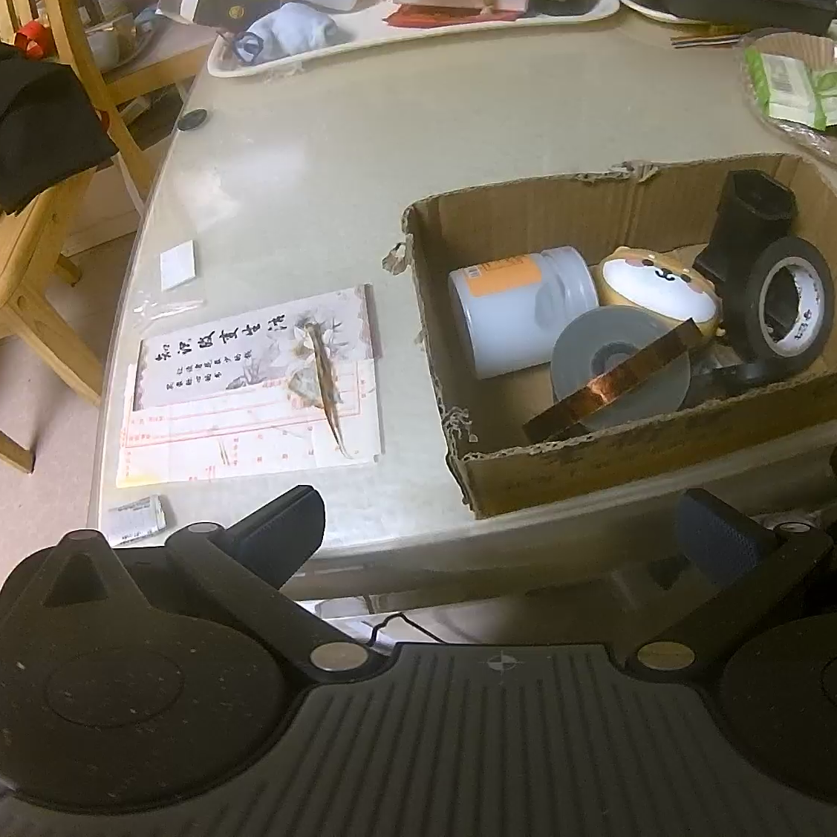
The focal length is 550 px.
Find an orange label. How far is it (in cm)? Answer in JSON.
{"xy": [503, 276], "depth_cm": 24.7}
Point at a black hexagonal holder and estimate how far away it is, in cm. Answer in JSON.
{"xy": [754, 217], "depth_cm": 25.6}
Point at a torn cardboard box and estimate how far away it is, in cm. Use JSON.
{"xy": [669, 458], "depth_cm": 23.9}
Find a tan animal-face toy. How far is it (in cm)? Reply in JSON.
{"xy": [658, 284], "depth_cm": 26.2}
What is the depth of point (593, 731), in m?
0.047
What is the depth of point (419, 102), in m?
0.414
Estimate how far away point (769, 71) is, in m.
0.386
